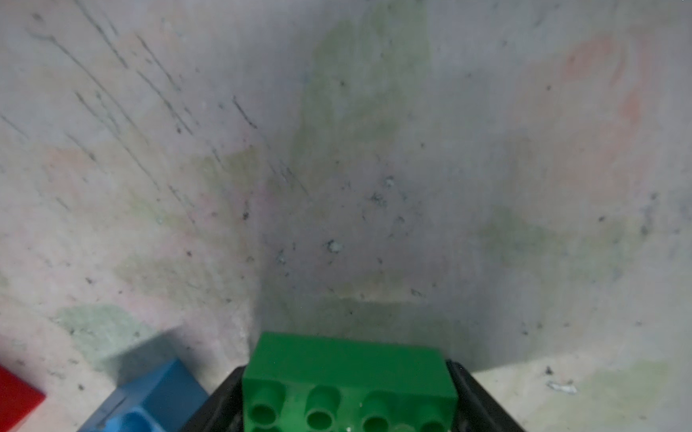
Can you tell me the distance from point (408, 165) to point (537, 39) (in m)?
0.04

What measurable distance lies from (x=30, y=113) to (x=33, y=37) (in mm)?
20

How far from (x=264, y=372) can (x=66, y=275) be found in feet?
0.27

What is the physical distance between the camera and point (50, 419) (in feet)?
0.37

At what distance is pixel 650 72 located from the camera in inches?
2.92

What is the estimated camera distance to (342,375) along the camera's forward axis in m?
0.08

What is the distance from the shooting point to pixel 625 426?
105 mm

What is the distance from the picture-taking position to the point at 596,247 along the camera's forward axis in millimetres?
87

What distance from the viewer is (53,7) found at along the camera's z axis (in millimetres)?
74

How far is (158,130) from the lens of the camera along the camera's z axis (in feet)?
0.27

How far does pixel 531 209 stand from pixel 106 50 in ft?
0.44

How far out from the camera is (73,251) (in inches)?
3.61

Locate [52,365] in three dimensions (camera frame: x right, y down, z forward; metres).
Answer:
(-0.118, 0.056, 0.104)

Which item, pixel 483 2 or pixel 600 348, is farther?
pixel 600 348

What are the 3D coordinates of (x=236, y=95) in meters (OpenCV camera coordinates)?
(-0.032, -0.033, 0.078)

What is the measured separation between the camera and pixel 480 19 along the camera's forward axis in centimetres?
7.2

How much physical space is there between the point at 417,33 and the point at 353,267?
2.62 inches

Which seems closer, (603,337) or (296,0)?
(296,0)

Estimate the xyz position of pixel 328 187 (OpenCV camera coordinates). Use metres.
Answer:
(-0.006, -0.008, 0.084)

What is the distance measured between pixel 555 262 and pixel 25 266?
0.602 feet
